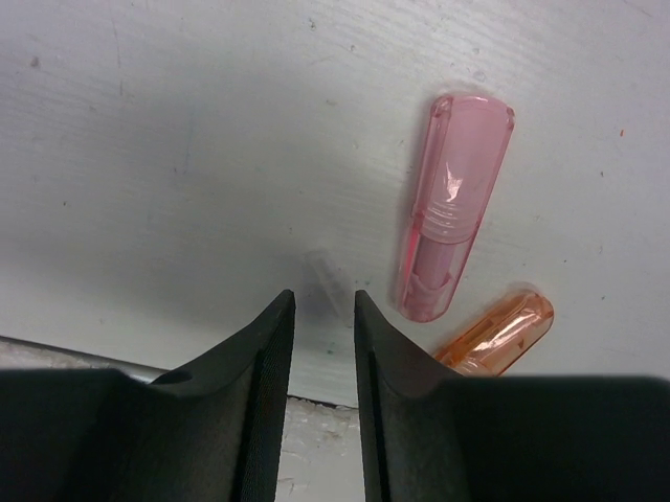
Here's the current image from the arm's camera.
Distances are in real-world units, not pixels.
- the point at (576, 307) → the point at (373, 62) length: 13.2 cm
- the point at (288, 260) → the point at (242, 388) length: 8.6 cm
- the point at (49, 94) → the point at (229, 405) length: 12.3 cm
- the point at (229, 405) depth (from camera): 6.3 cm
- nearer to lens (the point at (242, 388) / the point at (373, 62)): the point at (242, 388)
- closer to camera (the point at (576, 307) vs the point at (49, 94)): the point at (49, 94)
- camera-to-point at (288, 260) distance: 15.5 cm
